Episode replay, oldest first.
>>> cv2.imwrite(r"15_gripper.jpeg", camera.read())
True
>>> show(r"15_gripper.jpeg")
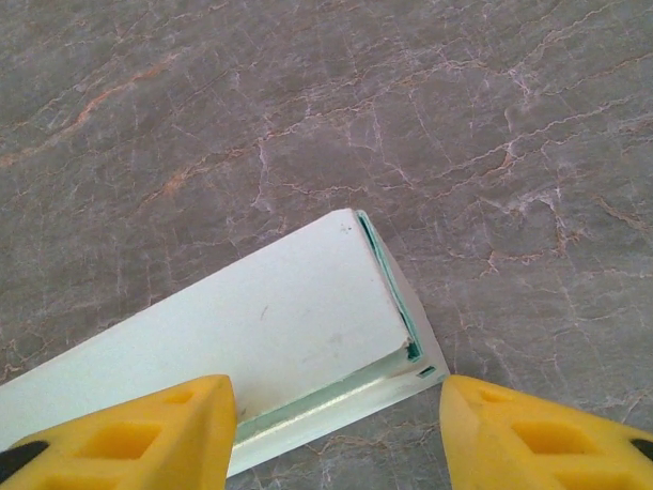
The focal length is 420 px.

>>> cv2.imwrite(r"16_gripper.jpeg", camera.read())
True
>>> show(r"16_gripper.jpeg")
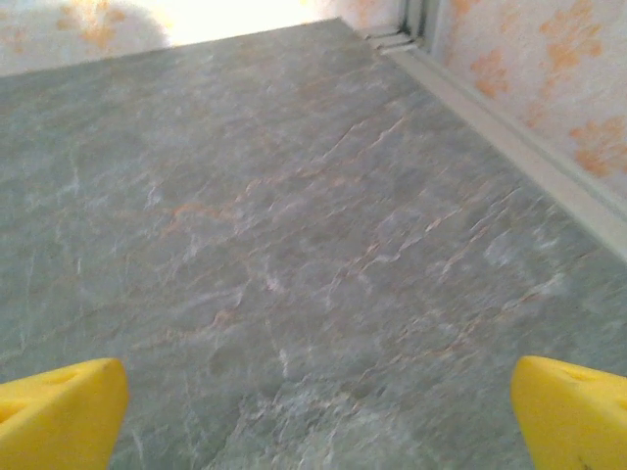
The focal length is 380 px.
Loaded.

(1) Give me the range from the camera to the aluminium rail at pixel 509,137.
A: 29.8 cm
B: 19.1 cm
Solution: A
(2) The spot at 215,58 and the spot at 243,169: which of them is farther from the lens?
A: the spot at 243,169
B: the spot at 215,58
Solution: B
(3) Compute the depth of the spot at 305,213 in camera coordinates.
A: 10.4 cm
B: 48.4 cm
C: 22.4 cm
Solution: C
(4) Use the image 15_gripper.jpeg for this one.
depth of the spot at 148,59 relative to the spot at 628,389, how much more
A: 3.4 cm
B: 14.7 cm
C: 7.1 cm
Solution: B
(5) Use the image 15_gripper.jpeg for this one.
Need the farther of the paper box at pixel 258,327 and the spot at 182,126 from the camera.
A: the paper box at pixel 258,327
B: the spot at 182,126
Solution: B
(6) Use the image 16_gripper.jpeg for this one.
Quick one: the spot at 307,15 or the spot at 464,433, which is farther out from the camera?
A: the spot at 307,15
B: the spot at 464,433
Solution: A
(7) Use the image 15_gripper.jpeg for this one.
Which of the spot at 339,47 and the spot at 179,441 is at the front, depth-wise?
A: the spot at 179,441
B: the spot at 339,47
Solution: A
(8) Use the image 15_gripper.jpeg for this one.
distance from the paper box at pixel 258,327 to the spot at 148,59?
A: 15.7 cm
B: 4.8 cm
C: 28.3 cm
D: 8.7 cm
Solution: C
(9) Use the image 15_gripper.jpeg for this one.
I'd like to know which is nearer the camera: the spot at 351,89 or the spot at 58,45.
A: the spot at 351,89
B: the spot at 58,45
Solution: A
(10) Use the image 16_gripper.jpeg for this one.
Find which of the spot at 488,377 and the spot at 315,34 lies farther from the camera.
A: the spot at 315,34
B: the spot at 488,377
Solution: A
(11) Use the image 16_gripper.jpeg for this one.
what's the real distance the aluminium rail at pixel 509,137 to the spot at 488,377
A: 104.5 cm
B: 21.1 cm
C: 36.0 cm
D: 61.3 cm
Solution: B
